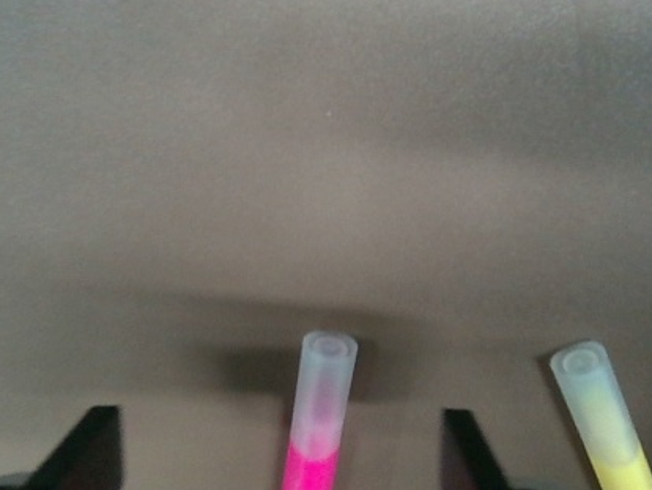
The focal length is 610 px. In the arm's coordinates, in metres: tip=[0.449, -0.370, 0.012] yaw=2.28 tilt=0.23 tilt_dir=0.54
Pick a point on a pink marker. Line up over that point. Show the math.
Pink marker: pixel (314, 489)
Going straight down, the gripper lands at: (288, 402)
Error right in the picture ~ 0.007 m
Error up in the picture ~ -0.029 m
Picture right, in the arm's axes = (cos(yaw), sin(yaw)) = (cos(2.28), sin(2.28)) = (-0.651, 0.759)
Picture up, in the arm's axes = (-sin(yaw), cos(yaw)) = (-0.759, -0.651)
Move = error right * picture right + error up * picture up = 0.007 * (-0.651, 0.759) + (-0.029) * (-0.759, -0.651) = (0.017, 0.024) m
Target = tip + move = (0.449, -0.370) + (0.017, 0.024) = (0.466, -0.346) m
Length of the move = sqrt(0.017**2 + 0.024**2) = 0.029 m
Lined up before the move (within 0.02 m)? 0.029 >= 0.02, so no
